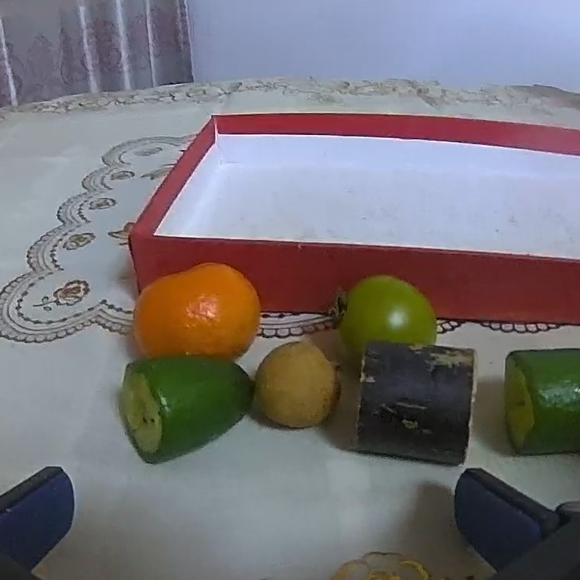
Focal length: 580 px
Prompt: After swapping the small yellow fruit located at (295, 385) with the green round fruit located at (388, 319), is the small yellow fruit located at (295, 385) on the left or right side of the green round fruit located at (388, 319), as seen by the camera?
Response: Right

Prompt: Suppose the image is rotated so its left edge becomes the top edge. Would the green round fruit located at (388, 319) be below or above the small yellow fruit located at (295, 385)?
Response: Below

